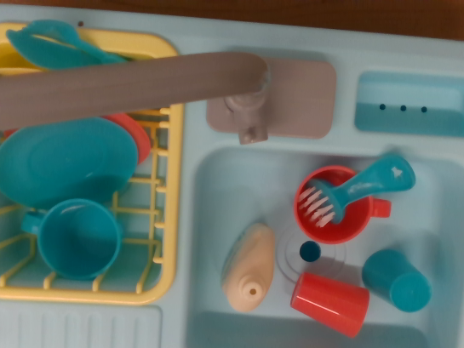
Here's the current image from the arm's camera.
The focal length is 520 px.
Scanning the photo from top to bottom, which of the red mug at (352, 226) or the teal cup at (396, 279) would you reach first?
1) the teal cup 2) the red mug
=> 2
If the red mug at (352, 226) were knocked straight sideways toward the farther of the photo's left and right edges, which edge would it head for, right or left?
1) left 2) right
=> 1
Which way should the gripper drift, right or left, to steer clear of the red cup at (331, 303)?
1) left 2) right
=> 1
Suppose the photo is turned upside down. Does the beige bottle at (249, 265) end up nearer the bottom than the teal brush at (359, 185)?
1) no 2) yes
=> 1
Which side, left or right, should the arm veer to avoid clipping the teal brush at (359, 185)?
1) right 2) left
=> 2
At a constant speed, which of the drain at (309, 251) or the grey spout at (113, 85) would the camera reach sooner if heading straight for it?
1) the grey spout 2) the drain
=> 1
